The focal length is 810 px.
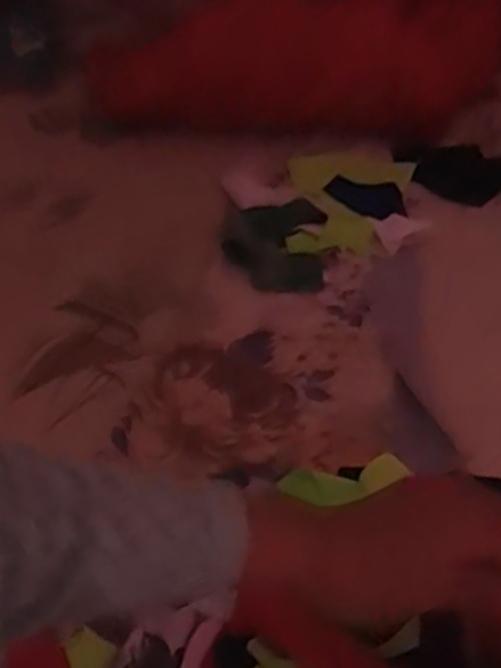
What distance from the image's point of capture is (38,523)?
0.364m

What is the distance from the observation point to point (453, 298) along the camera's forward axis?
887 mm

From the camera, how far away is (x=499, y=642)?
0.442 meters

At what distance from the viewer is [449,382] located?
814mm

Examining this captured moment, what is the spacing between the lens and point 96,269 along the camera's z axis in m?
0.904

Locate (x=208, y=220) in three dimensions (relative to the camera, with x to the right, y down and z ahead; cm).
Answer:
(-5.1, -12.9, 94.8)

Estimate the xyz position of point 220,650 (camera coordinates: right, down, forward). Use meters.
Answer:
(-0.021, 0.223, 0.550)

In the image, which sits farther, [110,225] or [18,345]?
[110,225]

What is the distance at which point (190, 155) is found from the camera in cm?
101.0

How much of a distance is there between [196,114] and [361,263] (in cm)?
29.5

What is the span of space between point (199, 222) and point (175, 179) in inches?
3.04

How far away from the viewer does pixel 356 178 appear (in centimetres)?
105.6

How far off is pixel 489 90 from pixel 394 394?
0.586m

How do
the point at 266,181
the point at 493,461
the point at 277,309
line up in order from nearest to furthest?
the point at 493,461, the point at 277,309, the point at 266,181

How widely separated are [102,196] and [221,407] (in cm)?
34.6

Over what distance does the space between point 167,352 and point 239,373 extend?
7.6 cm

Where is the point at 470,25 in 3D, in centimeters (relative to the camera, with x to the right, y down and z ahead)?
(30.3, -42.7, 120.8)

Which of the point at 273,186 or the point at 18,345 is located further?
the point at 273,186

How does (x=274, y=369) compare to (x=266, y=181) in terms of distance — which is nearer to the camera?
(x=274, y=369)

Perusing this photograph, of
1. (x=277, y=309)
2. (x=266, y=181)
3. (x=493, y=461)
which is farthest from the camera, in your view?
(x=266, y=181)

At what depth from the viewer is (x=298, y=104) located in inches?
42.31

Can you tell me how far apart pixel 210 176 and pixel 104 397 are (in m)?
0.341

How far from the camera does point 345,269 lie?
3.013 feet
